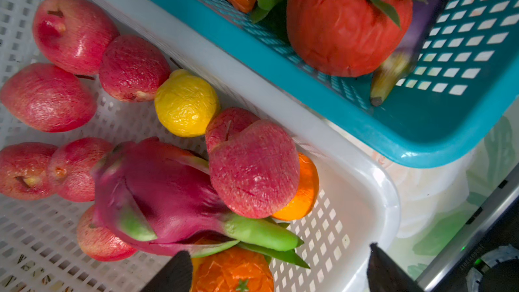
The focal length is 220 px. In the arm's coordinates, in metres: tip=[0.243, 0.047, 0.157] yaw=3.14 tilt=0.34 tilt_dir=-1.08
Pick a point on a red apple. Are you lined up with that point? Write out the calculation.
Red apple: pixel (17, 169)
Going straight down, the gripper lands at: (284, 209)
Offset right in the image: about -0.257 m
Offset up in the image: about 0.001 m
Image right, in the arm's axes = (cos(yaw), sin(yaw)) = (cos(3.14), sin(3.14)) = (-1.000, 0.002)
Image up, in the arm's axes = (-sin(yaw), cos(yaw)) = (-0.002, -1.000)
Move = offset right * image right + offset up * image up = -0.257 * (-1.000, 0.002) + 0.001 * (-0.002, -1.000) = (0.257, -0.002) m
Target = tip + move = (0.243, 0.047) + (0.257, -0.002) = (0.500, 0.045) m
Distance to move = sqrt(0.257^2 + (-0.002)^2) = 0.257 m
Lined up (within 0.02 m)? 0.257 >= 0.02, so no
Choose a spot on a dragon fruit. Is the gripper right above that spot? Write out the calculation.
Dragon fruit: pixel (158, 204)
Going straight down, the gripper lands at: (284, 209)
Offset right in the image: about -0.092 m
Offset up in the image: about -0.008 m, after correcting for the viewing angle (in raw pixels, the point is above the landing spot)
Image right, in the arm's axes = (cos(yaw), sin(yaw)) = (cos(3.14), sin(3.14)) = (-1.000, 0.002)
Image up, in the arm's axes = (-sin(yaw), cos(yaw)) = (-0.002, -1.000)
Move = offset right * image right + offset up * image up = -0.092 * (-1.000, 0.002) + (-0.008) * (-0.002, -1.000) = (0.092, 0.008) m
Target = tip + move = (0.243, 0.047) + (0.092, 0.008) = (0.335, 0.055) m
Distance to move = sqrt(0.092^2 + 0.008^2) = 0.092 m
Lined up (within 0.02 m)? 0.092 >= 0.02, so no
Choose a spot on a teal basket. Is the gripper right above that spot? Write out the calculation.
Teal basket: pixel (511, 19)
Going straight down, the gripper lands at: (284, 209)
Offset right in the image: about 0.124 m
Offset up in the image: about 0.103 m
Image right, in the arm's axes = (cos(yaw), sin(yaw)) = (cos(3.14), sin(3.14)) = (-1.000, 0.002)
Image up, in the arm's axes = (-sin(yaw), cos(yaw)) = (-0.002, -1.000)
Move = offset right * image right + offset up * image up = 0.124 * (-1.000, 0.002) + 0.103 * (-0.002, -1.000) = (-0.124, -0.103) m
Target = tip + move = (0.243, 0.047) + (-0.124, -0.103) = (0.119, -0.056) m
Distance to move = sqrt((-0.124)^2 + (-0.103)^2) = 0.161 m
Lined up (within 0.02 m)? 0.161 >= 0.02, so no
